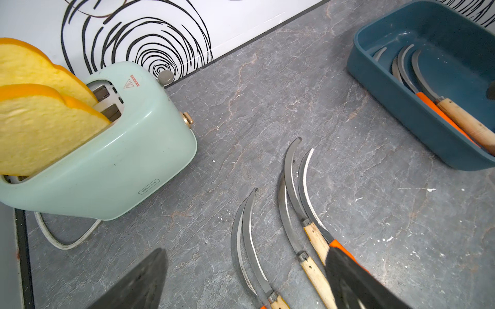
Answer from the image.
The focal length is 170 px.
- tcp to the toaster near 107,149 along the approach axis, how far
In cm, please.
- 13.2 cm
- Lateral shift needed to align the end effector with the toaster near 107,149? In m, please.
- Left by 0.171 m
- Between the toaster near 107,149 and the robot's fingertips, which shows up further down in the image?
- The robot's fingertips
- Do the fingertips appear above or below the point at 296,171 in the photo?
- Below
